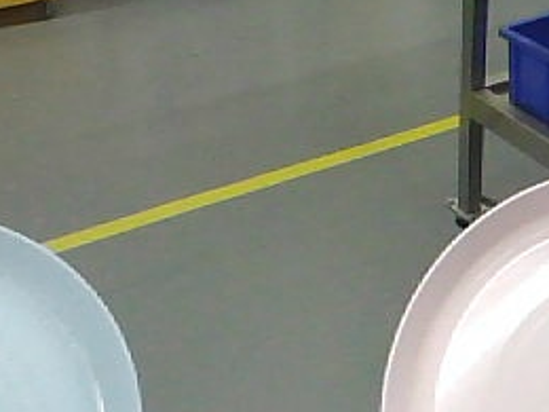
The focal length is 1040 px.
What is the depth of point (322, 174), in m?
2.583
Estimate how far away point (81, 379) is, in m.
0.418
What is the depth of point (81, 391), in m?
0.416
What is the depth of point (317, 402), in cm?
185.6
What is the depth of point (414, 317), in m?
0.390
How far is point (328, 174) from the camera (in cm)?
259.4
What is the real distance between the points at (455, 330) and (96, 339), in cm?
14.8
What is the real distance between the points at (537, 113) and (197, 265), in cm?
81.6
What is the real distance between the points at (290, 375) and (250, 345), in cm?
13.9
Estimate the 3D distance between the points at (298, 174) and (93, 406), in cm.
211.6
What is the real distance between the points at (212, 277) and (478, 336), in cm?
186.7
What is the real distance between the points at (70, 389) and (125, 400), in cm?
2.3
